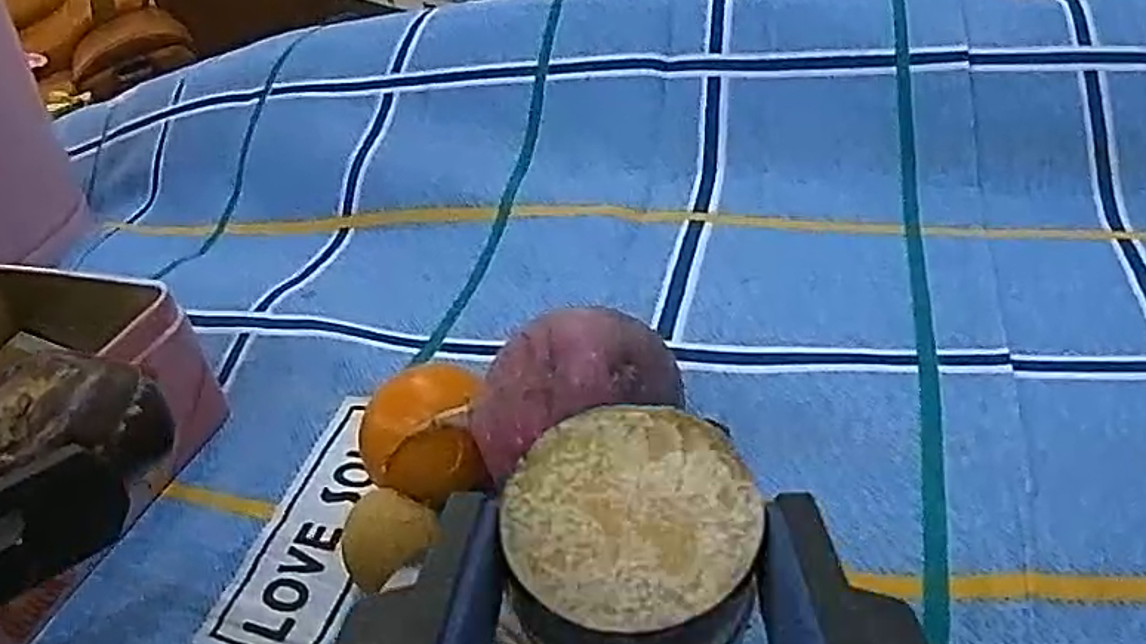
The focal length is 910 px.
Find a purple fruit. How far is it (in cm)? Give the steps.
Pixel: (576, 359)
Opposite edges: (469, 421), (662, 339)
Size in the image = √((662 − 469)² + (421 − 339)²) = 210 px
Real size ≈ 4.8 cm
Distance from the camera = focal length × real size / size in the image = 910 × 4.8 / 210 = 20.8 cm
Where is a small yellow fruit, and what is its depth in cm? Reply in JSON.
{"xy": [387, 532], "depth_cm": 19.5}
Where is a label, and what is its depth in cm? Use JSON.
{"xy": [287, 598], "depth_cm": 20.8}
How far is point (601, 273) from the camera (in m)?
0.313
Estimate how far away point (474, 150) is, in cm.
38.4
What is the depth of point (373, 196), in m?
0.381
